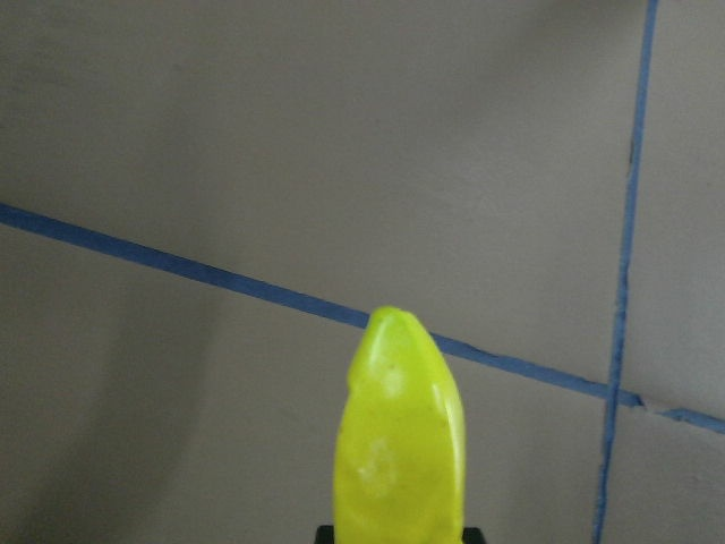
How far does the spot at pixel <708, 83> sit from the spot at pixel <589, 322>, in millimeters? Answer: 247 mm.
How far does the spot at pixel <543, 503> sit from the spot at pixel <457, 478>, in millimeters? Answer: 238 mm.
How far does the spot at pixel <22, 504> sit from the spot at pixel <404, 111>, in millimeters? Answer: 302 mm.
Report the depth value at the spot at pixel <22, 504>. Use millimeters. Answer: 248 mm.
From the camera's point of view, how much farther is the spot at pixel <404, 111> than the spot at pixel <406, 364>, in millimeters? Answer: 210 mm.
